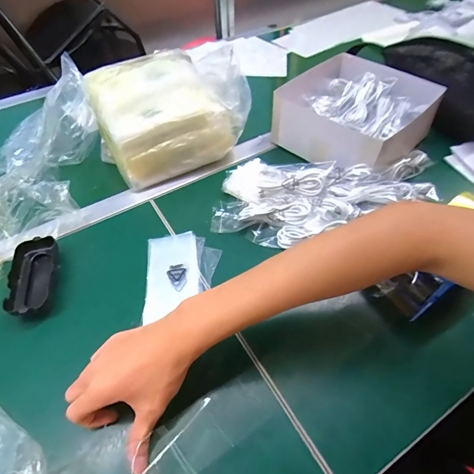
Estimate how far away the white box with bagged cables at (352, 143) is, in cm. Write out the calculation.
Endpoints: (272, 100), (442, 99)
Actual span ~ 29.2 cm
Apparent span = sqrt((442 - 272)**2 + (100 - 99)**2) = 170 px
Focal length ~ 330 px
Distance = focal length * actual span / apparent span = 330 * 29.2 / 170 = 56.7 cm
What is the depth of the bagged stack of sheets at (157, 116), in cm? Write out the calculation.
Endpoints: (100, 135), (248, 82)
Actual span ~ 27.2 cm
Apparent span = sqrt((248 - 100)**2 + (135 - 82)**2) = 157 px
Distance = focal length * actual span / apparent span = 330 * 27.2 / 157 = 57.2 cm
